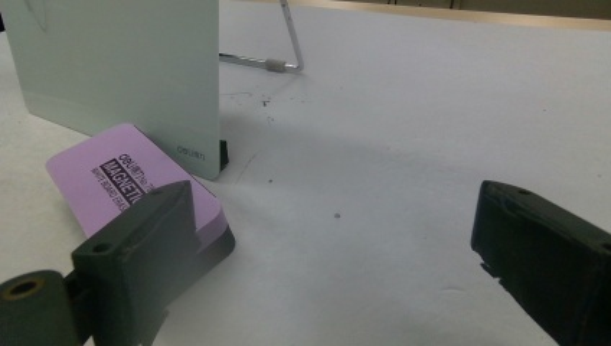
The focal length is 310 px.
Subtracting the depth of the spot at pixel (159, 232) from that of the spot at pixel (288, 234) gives 4in.
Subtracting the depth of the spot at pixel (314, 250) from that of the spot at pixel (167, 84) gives 1in.
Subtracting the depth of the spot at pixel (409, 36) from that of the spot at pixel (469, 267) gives -7in.
